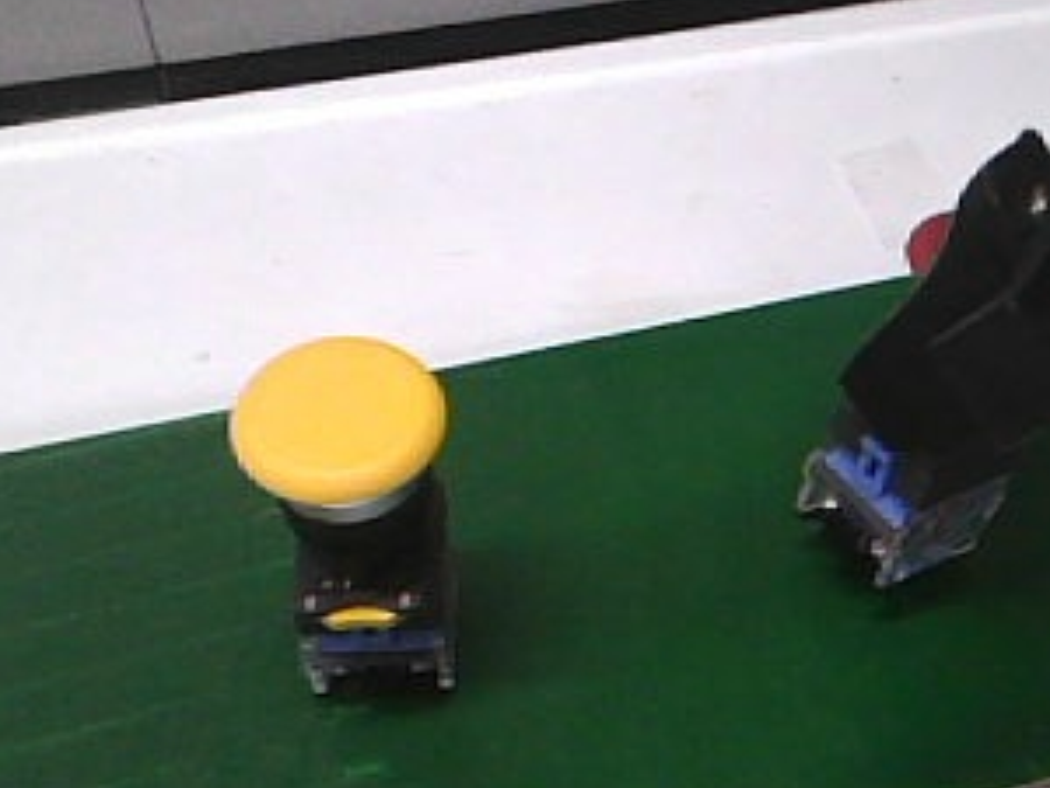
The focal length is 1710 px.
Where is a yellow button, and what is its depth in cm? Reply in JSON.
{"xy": [337, 418], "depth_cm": 29.2}
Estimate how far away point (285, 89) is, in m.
0.578
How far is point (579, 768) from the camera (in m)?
0.354
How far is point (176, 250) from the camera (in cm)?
53.2
